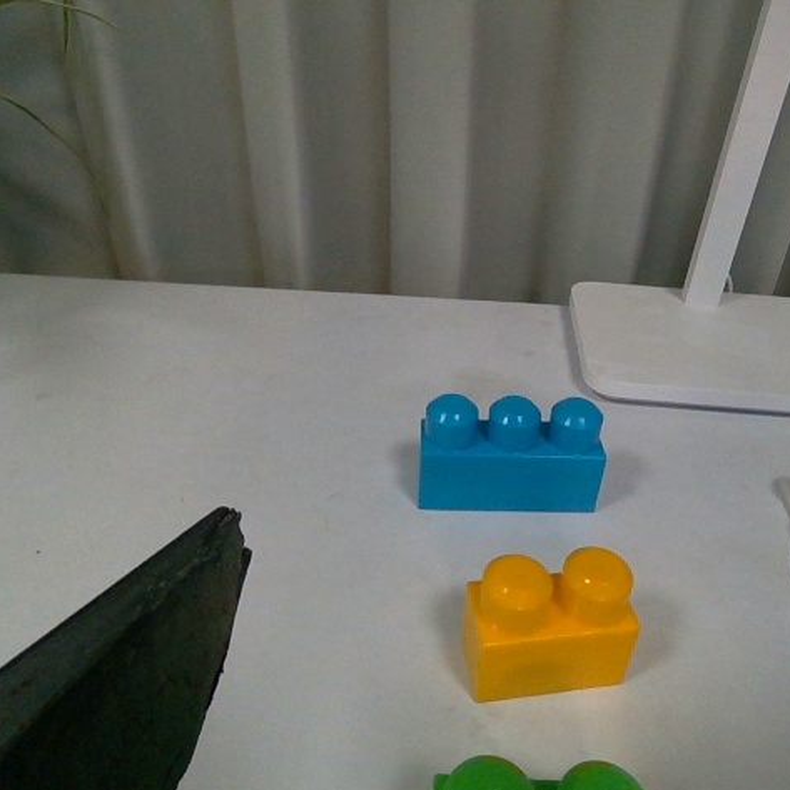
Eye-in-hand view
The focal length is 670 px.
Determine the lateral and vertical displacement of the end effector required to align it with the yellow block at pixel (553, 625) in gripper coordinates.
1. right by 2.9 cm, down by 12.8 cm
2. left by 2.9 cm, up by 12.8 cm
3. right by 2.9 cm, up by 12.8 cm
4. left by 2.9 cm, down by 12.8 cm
1
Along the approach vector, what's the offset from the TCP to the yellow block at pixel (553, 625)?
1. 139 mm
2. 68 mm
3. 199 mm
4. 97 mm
4
